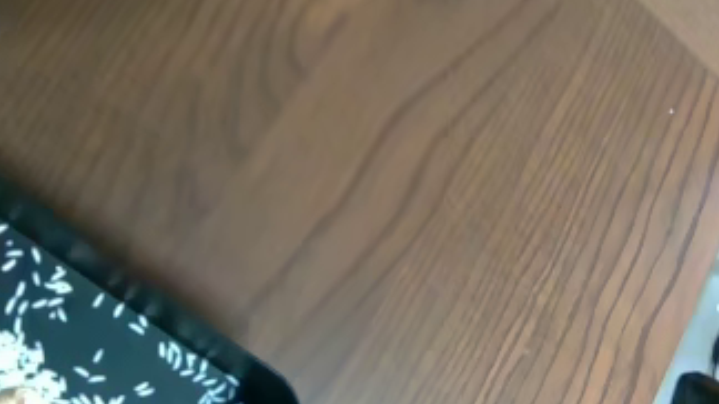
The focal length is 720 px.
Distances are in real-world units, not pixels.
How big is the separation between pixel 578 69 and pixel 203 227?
0.247 metres

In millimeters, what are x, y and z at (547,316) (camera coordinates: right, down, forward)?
(101, 62, 406)

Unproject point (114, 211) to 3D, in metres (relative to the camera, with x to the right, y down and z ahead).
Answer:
(-0.110, 0.004, 0.313)

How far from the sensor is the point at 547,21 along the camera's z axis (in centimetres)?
43.3

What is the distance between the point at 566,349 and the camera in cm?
40.9

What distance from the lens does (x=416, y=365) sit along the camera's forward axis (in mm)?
368

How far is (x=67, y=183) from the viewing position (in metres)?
0.306

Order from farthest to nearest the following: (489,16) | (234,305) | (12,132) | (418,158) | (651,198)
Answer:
(651,198) → (489,16) → (418,158) → (234,305) → (12,132)

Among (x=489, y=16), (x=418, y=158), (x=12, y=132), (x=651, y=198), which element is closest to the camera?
(x=12, y=132)

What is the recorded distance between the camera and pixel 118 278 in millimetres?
306

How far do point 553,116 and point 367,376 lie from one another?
7.34 inches

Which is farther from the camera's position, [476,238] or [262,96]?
[476,238]

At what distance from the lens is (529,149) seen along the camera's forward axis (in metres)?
0.415

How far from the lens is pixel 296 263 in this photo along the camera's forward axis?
0.348 meters

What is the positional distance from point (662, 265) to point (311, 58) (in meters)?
0.247

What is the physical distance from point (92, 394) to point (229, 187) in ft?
0.359

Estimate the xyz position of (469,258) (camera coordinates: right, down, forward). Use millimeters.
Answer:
(57, 30, 390)

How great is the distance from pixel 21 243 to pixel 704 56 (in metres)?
0.425

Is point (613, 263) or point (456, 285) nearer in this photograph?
point (456, 285)

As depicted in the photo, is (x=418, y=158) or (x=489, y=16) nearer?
(x=418, y=158)

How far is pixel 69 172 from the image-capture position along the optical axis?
0.307 metres

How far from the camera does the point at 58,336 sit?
0.294 m

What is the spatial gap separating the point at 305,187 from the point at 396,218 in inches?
2.04
